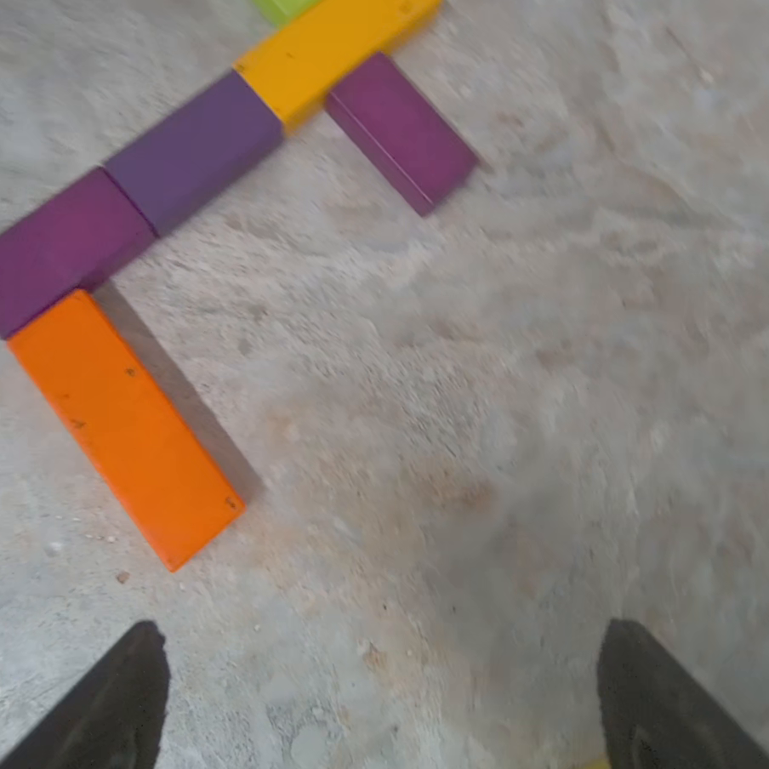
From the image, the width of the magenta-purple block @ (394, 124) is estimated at 3.4 cm.
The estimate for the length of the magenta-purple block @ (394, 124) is 6.3 cm.
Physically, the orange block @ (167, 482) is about 9.1 cm in length.
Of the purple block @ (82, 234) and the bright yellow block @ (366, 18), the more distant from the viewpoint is the bright yellow block.
